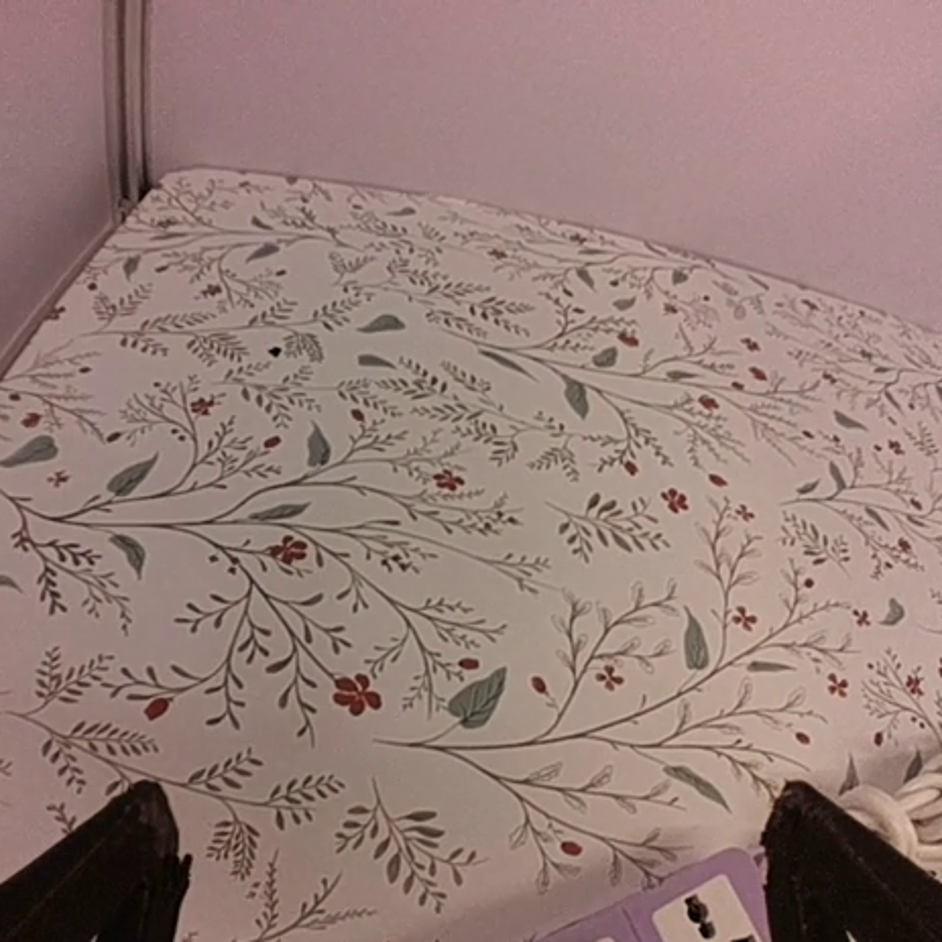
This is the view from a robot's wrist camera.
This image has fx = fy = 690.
1. Where do I need to move, side to side and up and down, to be pointing at the purple power strip? Report lengths in inches. A rough figure will do.
right: 2 inches, down: 5 inches
2. Looking down the gripper's axis, how far ahead of the tips is the purple power strip? Report lengths in inches. A rough figure will do.
2 inches
